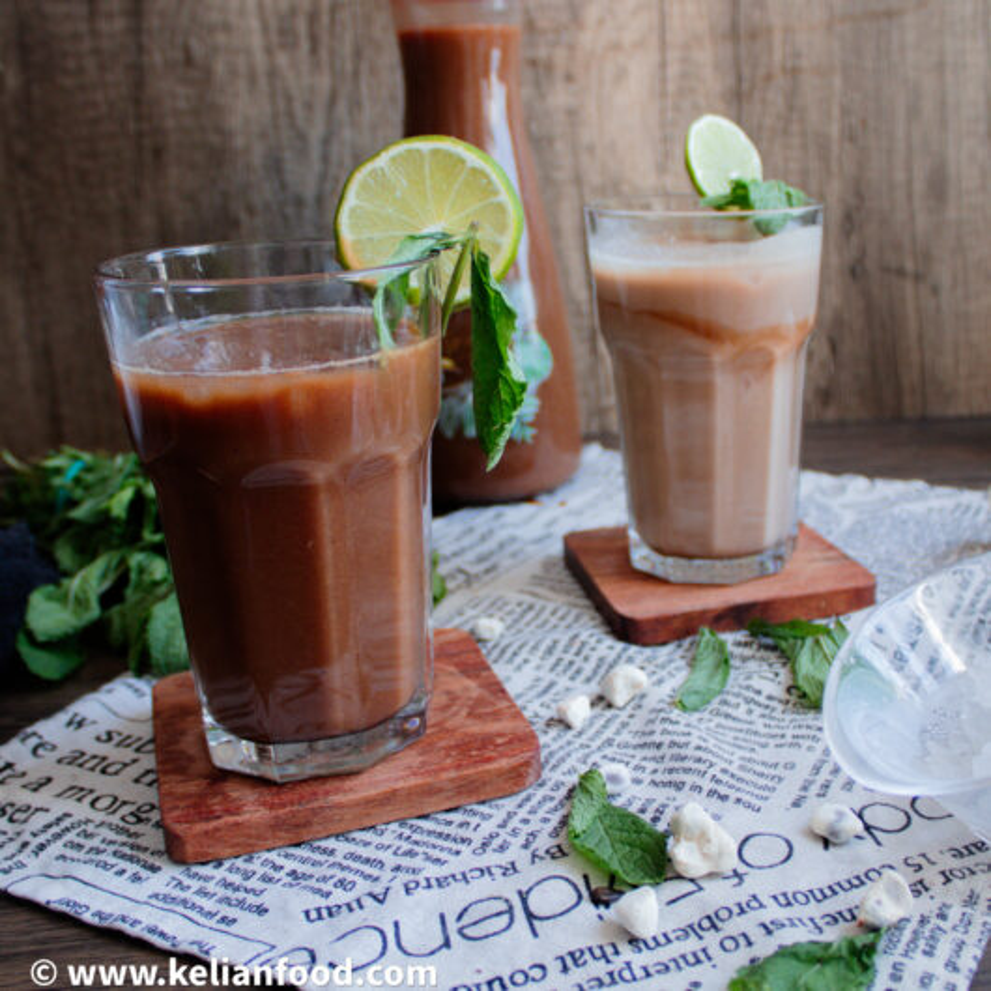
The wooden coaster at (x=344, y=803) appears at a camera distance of 463 mm.
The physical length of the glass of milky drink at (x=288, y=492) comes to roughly 139 mm.
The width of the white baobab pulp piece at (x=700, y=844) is 15 mm.
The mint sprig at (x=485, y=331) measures 35 mm across.
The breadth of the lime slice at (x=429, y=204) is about 50 mm.
